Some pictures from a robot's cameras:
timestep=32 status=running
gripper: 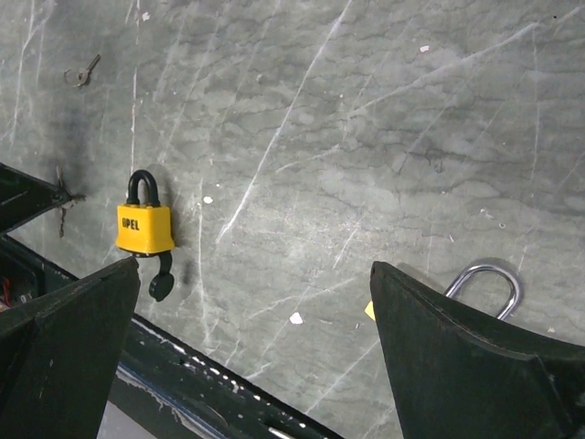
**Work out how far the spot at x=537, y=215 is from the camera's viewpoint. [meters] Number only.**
0.194

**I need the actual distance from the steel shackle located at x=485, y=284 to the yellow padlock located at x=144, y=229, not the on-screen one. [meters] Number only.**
0.228

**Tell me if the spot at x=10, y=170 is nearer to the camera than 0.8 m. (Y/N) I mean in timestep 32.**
Y.

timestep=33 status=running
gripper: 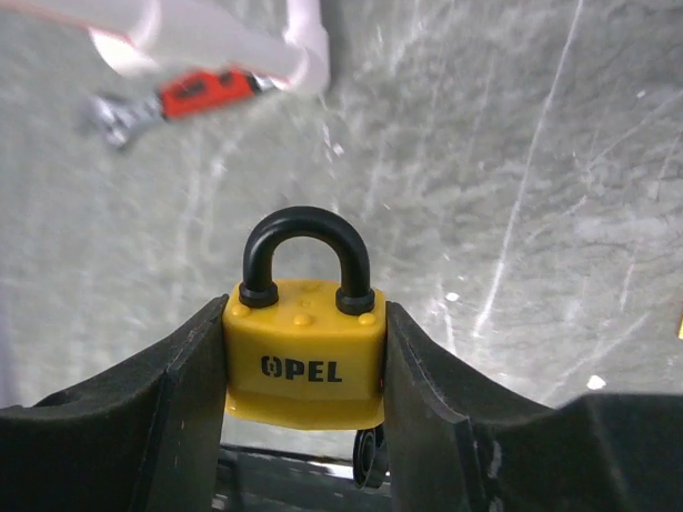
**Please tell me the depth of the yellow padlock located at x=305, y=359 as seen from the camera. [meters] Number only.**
0.125

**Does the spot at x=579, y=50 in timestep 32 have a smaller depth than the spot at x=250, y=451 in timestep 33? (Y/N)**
Y.

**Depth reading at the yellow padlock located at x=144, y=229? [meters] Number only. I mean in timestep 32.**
0.293

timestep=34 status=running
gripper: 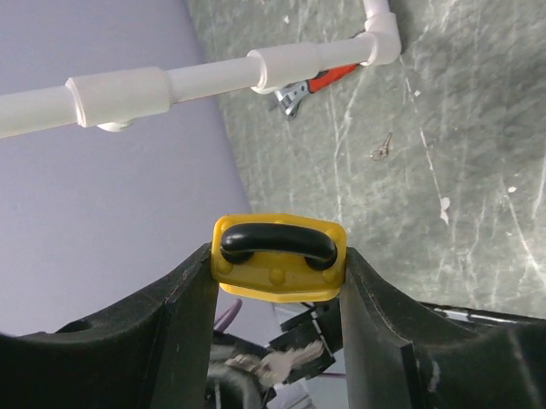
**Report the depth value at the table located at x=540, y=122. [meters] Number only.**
0.325

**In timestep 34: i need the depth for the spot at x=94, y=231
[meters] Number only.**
0.773

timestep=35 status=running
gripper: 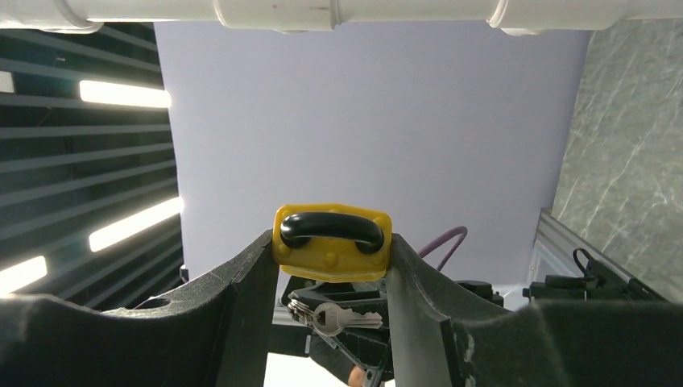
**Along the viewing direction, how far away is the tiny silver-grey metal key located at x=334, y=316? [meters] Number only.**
0.216

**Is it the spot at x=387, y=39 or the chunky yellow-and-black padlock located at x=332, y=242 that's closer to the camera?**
chunky yellow-and-black padlock located at x=332, y=242

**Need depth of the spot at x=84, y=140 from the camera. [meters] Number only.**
2.313

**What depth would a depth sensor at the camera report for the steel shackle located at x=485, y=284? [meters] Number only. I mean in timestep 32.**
0.212

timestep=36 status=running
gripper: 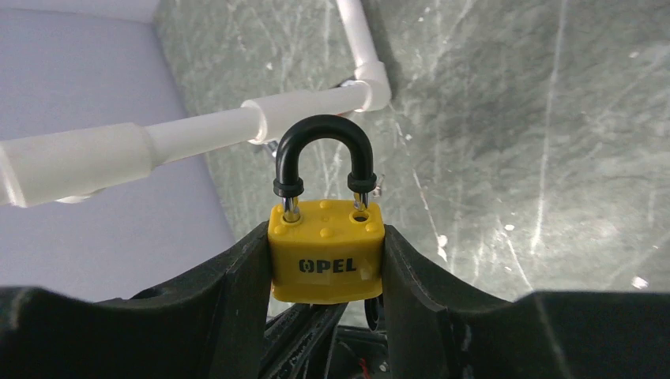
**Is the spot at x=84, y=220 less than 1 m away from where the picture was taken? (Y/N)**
Y.

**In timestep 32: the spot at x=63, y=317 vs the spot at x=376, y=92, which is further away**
spot at x=376, y=92

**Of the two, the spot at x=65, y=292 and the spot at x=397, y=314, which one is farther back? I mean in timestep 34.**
spot at x=65, y=292

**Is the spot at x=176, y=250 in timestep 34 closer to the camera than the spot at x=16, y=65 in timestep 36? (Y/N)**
N.

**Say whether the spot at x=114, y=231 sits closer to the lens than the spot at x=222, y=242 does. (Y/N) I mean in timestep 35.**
N.

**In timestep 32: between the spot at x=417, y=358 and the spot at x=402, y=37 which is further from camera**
spot at x=402, y=37

